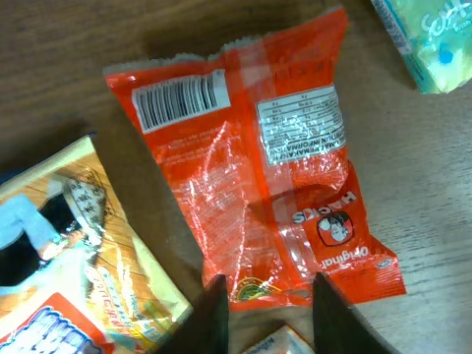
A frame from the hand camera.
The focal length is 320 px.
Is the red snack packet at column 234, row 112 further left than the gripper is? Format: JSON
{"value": true}

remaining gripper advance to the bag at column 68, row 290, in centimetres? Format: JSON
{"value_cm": 5.4}

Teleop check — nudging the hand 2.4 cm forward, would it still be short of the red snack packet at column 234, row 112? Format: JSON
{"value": true}

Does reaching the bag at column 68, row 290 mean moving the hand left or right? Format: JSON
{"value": "left"}

